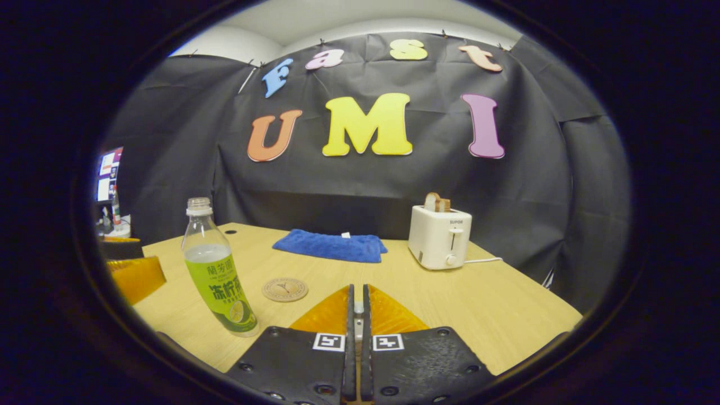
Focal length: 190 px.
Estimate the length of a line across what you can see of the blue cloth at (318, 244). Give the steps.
Actual span ~ 36.8 cm
Opposite edges: (277, 241), (387, 250)
Span in the image = sqrt((387 - 277)**2 + (250 - 241)**2) = 110 px
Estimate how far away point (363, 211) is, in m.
0.746
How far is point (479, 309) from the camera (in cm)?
24.2
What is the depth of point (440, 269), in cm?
43.2
